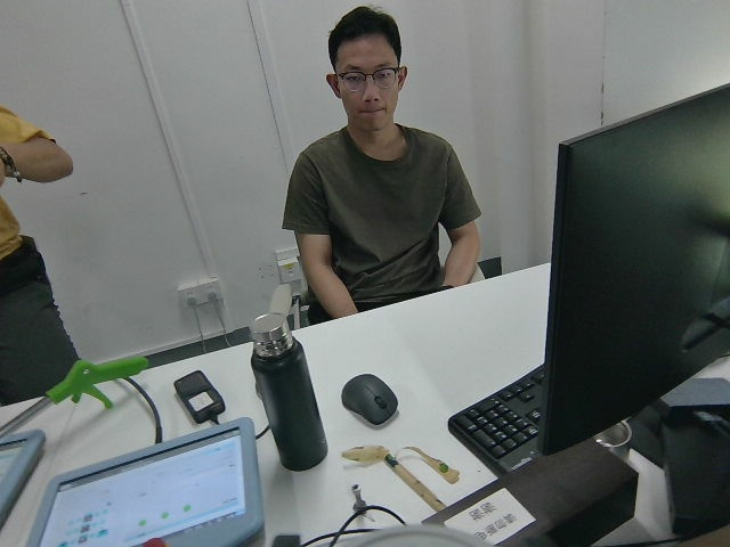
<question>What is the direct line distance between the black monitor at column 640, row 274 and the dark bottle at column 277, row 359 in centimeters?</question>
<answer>The distance is about 41.9 cm.</answer>
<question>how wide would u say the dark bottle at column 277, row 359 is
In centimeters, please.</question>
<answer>Looks like 6.6 cm.</answer>
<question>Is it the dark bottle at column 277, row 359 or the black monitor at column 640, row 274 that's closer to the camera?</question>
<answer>The black monitor, I think.</answer>
